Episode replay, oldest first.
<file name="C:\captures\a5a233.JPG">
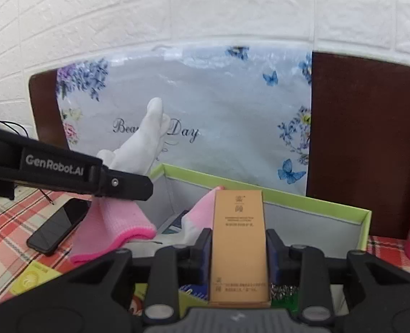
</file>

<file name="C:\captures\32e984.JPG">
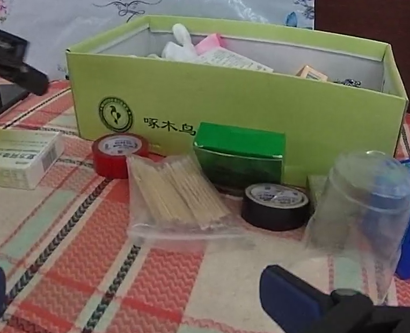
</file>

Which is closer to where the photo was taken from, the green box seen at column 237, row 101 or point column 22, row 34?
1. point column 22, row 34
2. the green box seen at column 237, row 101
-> 2
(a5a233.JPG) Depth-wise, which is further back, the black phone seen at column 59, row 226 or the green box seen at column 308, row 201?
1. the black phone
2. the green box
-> 1
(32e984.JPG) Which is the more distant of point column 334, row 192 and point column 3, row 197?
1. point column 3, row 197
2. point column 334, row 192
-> 1
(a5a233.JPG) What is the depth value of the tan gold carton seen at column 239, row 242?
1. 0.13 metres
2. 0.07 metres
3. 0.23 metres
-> 1
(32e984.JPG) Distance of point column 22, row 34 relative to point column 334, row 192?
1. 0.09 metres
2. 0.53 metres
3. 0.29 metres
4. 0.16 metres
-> 2
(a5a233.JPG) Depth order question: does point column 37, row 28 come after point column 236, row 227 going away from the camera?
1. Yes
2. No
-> 1
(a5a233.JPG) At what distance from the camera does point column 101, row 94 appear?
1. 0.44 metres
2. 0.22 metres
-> 1
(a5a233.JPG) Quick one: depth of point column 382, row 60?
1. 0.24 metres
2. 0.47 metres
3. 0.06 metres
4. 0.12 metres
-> 1
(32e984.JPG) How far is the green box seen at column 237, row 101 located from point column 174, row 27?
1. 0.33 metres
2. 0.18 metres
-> 2
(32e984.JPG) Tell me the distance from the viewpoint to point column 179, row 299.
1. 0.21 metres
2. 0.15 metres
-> 1
